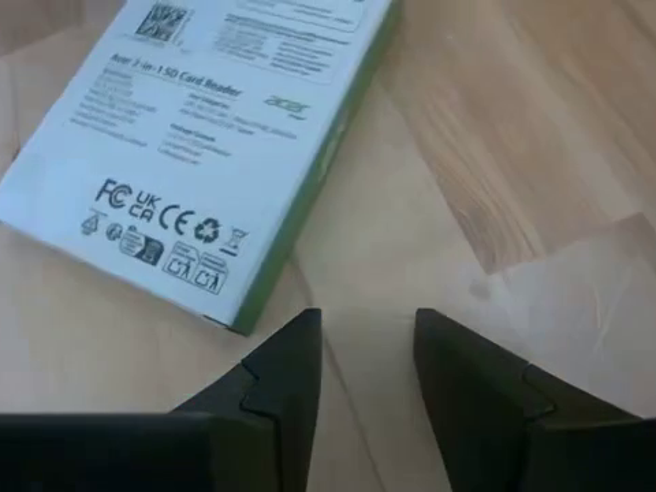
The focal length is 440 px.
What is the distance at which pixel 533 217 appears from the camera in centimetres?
11.7

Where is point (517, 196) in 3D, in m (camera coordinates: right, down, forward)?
(0.051, -0.013, 0.120)

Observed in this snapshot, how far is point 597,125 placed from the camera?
123mm

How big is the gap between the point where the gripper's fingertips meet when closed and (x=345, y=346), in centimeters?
1.0

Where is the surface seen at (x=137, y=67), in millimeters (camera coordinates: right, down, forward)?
(-57, -53, 132)

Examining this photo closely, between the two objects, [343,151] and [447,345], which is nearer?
[447,345]

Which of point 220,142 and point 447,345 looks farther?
point 220,142

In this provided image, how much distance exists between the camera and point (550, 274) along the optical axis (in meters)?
0.11

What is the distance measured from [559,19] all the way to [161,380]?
6.20 inches

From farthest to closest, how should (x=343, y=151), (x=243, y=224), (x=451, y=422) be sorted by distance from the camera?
(x=343, y=151), (x=243, y=224), (x=451, y=422)

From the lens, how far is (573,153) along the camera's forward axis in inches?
4.77

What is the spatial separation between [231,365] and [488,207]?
0.08m

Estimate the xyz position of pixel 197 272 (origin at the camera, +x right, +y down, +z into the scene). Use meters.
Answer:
(-0.032, 0.007, 0.108)

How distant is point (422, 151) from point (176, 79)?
0.07 m

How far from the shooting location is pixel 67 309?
12.8 cm

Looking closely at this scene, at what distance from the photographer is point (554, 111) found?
126 millimetres

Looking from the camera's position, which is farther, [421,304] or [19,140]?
[19,140]

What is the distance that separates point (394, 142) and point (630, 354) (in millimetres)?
81

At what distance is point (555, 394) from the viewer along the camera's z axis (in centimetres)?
6.4

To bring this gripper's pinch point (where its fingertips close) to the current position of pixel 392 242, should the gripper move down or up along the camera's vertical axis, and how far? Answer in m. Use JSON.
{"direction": "up", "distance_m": 0.020}

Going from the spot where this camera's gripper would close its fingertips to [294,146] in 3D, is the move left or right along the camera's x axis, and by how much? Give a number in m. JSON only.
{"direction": "left", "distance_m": 0.020}

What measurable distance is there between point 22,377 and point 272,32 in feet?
0.40

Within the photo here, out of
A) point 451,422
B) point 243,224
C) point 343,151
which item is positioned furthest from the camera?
point 343,151

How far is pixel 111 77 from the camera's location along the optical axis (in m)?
0.13

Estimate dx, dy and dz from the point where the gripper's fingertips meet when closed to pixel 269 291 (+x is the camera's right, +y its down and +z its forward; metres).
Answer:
(-0.026, -0.007, 0.009)

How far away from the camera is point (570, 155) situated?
12.1cm

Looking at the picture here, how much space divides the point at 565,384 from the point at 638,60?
0.361 feet
